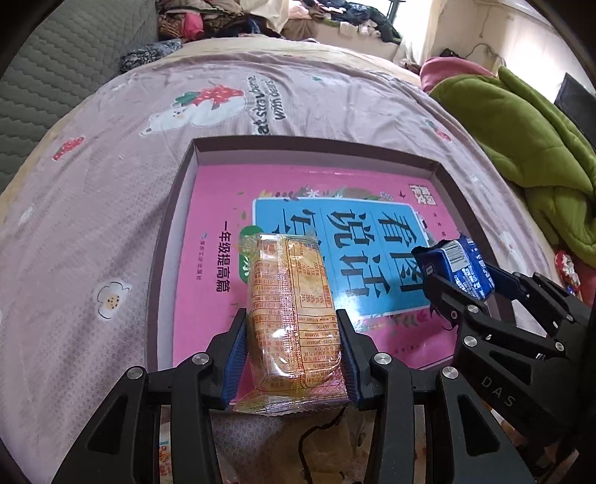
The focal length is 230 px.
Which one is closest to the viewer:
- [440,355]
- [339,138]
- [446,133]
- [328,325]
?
[328,325]

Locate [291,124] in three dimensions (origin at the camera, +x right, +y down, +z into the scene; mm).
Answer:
(-5, -174, 272)

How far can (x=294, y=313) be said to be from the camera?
9.7 cm

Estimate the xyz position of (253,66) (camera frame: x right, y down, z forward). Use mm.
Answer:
(-95, -444, 400)

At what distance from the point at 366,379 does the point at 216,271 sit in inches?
4.93

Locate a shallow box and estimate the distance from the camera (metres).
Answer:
(170,223), 0.150 metres

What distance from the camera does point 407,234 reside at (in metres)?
0.203

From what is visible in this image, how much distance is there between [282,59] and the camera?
0.456 metres

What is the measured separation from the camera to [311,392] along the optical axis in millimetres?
85

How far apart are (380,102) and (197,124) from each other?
0.353 metres

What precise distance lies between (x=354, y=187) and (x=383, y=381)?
196 mm

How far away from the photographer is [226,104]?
0.281 m

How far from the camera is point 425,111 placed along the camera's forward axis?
1.361 feet

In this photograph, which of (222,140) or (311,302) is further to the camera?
(222,140)

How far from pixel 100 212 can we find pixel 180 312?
141 millimetres

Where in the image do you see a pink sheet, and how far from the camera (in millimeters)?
(335, 97), 346 millimeters

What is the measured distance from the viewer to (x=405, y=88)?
1.527 ft

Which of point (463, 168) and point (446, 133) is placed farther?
point (446, 133)

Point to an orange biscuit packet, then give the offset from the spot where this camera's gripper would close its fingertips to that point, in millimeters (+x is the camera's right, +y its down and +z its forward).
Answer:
(292, 302), offset (0, -14, -30)

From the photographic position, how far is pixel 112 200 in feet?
0.560
